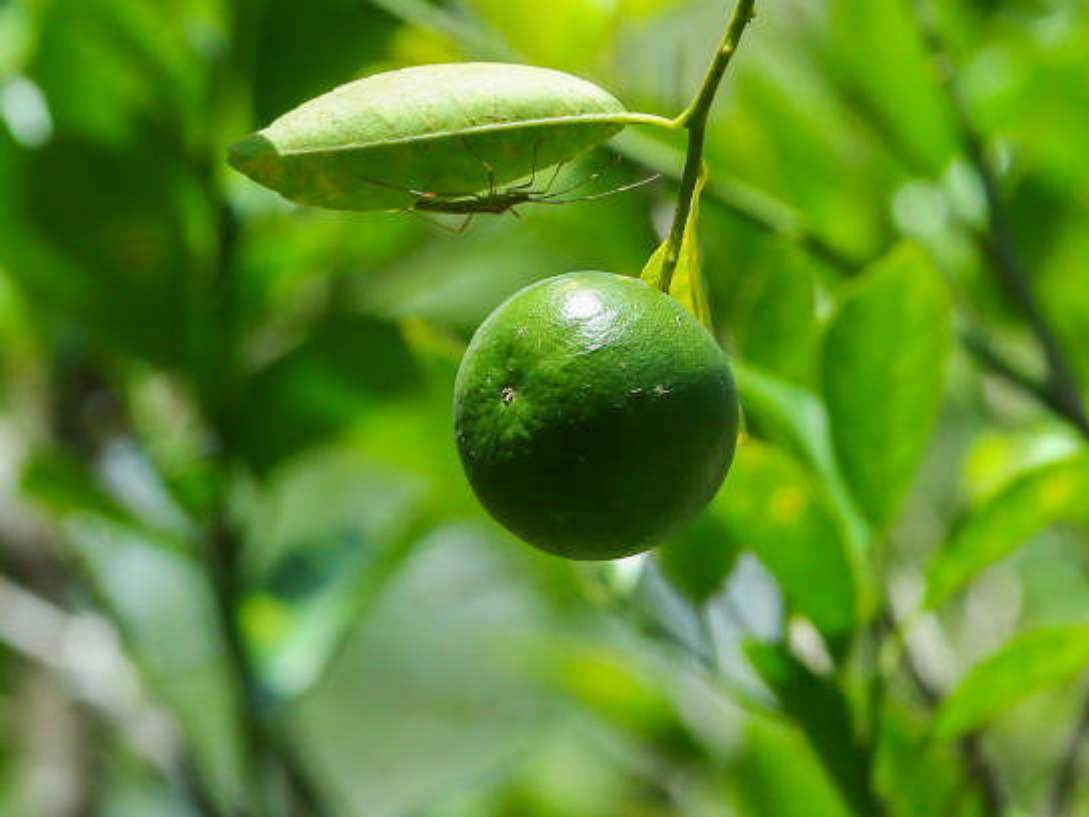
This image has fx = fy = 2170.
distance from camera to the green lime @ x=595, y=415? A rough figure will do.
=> 33 centimeters.
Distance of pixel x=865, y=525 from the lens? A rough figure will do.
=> 46 centimeters.
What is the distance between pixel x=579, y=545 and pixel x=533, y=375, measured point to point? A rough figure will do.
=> 3 centimeters.
